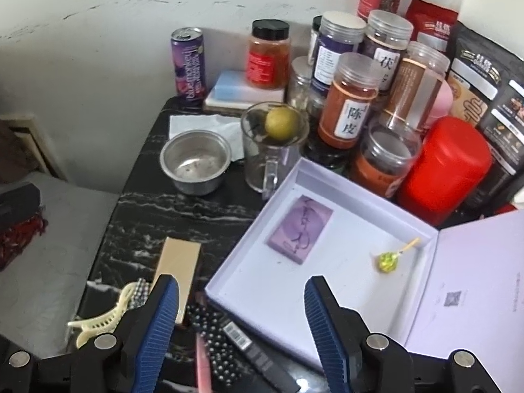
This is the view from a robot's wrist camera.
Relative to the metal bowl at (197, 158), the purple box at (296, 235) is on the right in the image.
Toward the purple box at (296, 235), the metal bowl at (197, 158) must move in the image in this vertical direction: down.
